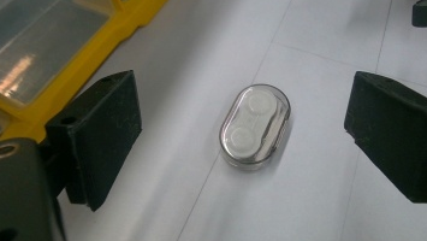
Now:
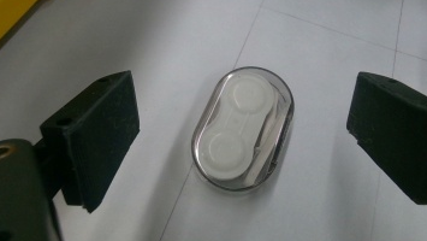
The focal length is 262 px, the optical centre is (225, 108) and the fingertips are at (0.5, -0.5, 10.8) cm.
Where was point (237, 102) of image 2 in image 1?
[251, 107]
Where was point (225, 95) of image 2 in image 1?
[243, 103]
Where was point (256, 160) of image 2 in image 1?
[263, 146]
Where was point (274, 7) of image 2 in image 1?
[282, 42]
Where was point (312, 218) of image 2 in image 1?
[304, 190]
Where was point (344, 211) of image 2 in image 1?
[329, 186]
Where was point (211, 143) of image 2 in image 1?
[232, 134]
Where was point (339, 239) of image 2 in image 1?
[324, 205]
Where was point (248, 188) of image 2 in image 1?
[257, 163]
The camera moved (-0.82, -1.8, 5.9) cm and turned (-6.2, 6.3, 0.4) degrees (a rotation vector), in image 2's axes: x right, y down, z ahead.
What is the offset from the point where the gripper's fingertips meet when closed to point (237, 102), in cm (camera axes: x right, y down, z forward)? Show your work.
Same point in image 1: (251, 107)
Lens distortion: small
With the camera's turn undone = (251, 107) rotated by (6.2, -6.3, -0.4) degrees = (222, 78)
Parallax in y = 78 - 102 = -24 px
Pixels from centre = 78 - 108 = -30 px
Depth = (focal length * move down - pixels from centre * move ahead) / parallax = (262 * (-1.8) - (-30) * 5.9) / (-24) = (-471.6 - (-177)) / (-24) = -294.6 / (-24) = 12.3 cm
Right of the camera = (x - centre x) * depth / focal length = (237 - 225) * 12.3 / 262 = 0.6 cm
Down from the camera = (y - centre y) * depth / focal length = (102 - 108) * 12.3 / 262 = -0.3 cm
From the fingertips = (right, down, depth) - fingertips = (0.6, -0.3, 12.3) - (0.5, -0.5, 10.8) = (0.1, 0.2, 1.5) cm
Would closing now pinch that exact spot? maybe
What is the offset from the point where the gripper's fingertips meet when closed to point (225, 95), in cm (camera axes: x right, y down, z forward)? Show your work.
Same point in image 1: (243, 103)
Lens distortion: small
With the camera's turn undone = (243, 103) rotated by (6.2, -6.3, -0.4) degrees = (214, 74)
Parallax in y = 74 - 95 = -21 px
Pixels from centre = 74 - 108 = -34 px
Depth = (focal length * move down - pixels from centre * move ahead) / parallax = (262 * (-1.8) - (-34) * 5.9) / (-21) = (-471.6 - (-200.6)) / (-21) = -271 / (-21) = 12.9 cm
Right of the camera = (x - centre x) * depth / focal length = (225 - 225) * 12.9 / 262 = 0.0 cm
Down from the camera = (y - centre y) * depth / focal length = (95 - 108) * 12.9 / 262 = -0.6 cm
From the fingertips = (right, down, depth) - fingertips = (0.0, -0.6, 12.9) - (0.5, -0.5, 10.8) = (-0.5, -0.1, 2.1) cm
Would closing now pinch that exact spot? no
